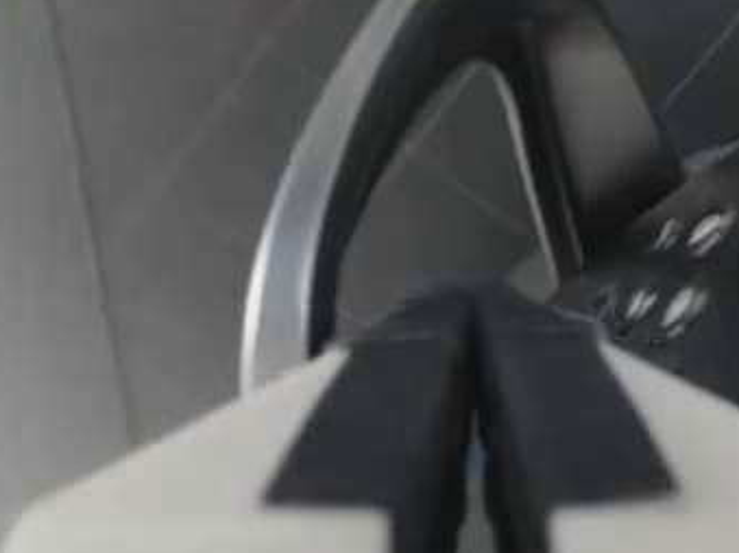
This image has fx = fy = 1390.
- point 681,25 distance from viewpoint: 70.3 cm
- point 118,412 depth value: 81.6 cm
- distance from camera to point 88,140: 77.0 cm
- camera range to point 212,218: 78.0 cm
